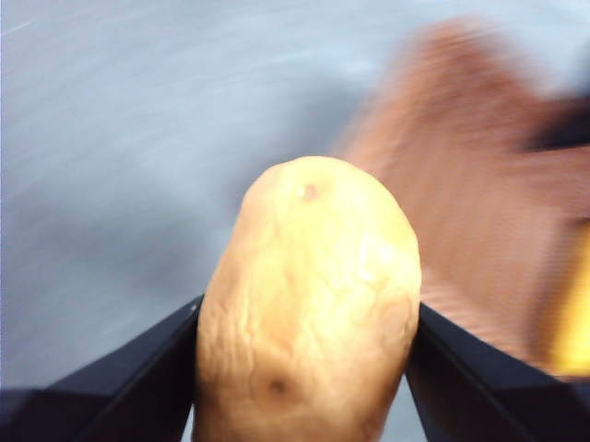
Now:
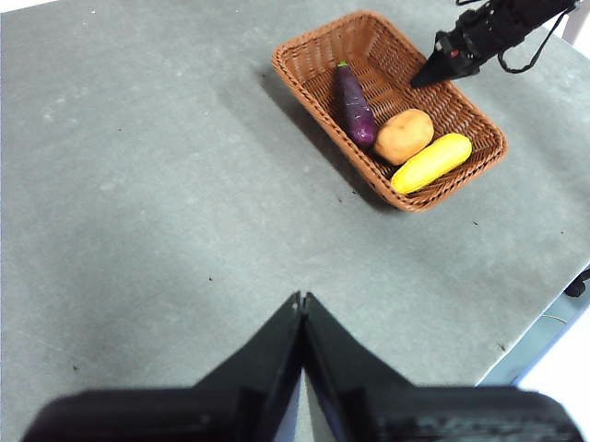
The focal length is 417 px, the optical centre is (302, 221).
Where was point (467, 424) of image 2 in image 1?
on the gripper
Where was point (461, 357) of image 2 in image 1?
out of view
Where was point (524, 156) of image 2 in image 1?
out of view
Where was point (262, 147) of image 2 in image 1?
hidden
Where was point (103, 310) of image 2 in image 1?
out of view
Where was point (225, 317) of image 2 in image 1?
out of view
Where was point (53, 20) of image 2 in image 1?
out of view
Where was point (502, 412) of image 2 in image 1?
on the gripper
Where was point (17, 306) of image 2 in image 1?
out of view
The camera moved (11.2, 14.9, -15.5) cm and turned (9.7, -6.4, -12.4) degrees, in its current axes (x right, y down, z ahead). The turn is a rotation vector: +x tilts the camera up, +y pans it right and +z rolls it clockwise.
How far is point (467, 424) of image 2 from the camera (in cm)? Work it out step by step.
Match in image 1: it moves with the camera, so can't triangulate
Estimated depth ≈ 5.2 cm
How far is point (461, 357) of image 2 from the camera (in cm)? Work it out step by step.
Match in image 1: out of view, so can't triangulate
Estimated depth ≈ 45.0 cm
